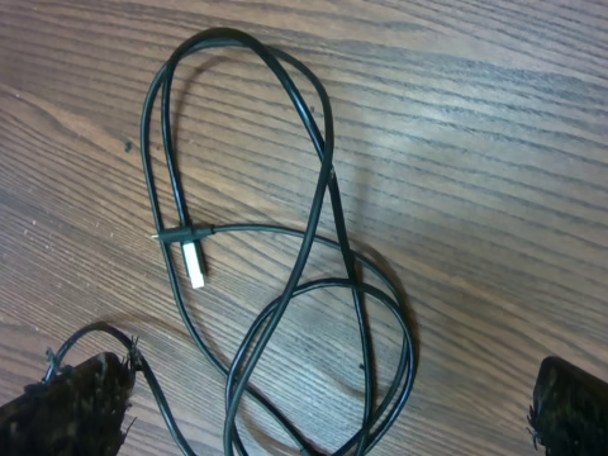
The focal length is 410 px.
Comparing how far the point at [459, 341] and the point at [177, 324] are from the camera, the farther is the point at [177, 324].
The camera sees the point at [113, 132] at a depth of 0.279 m.
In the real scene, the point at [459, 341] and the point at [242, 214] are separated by 0.150 m, point to point.
